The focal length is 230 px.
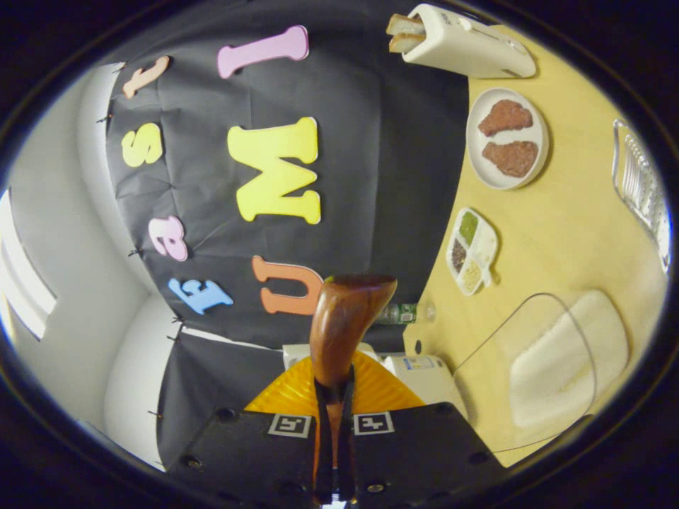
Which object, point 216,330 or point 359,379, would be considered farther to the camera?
point 216,330

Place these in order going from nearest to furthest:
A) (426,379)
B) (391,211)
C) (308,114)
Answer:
(426,379), (308,114), (391,211)

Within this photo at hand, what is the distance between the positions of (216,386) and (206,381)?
0.258ft

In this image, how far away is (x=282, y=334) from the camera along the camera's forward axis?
2.922 feet

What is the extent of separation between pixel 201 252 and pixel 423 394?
909 mm

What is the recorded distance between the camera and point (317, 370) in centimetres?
9.8

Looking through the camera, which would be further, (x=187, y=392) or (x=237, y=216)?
(x=187, y=392)

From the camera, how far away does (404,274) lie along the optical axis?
72.6 cm

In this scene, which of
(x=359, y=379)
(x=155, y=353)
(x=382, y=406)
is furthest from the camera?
(x=155, y=353)

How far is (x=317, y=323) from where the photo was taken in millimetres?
90

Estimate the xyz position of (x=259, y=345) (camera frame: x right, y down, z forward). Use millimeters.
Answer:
(-365, 476, 918)

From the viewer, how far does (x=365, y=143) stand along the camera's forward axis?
0.509 metres

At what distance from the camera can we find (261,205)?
66.2 cm

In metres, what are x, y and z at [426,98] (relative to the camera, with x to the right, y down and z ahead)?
(0.222, -0.444, 0.401)

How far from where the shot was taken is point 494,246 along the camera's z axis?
0.337 m

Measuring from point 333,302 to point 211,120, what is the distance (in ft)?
2.442

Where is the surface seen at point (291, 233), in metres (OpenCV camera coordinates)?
(-0.152, -0.076, 0.708)

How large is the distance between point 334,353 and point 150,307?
1.550 meters

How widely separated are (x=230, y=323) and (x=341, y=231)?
709 millimetres

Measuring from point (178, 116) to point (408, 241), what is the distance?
2.995ft

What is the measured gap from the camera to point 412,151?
19.83 inches

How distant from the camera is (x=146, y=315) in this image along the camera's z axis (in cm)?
104.1
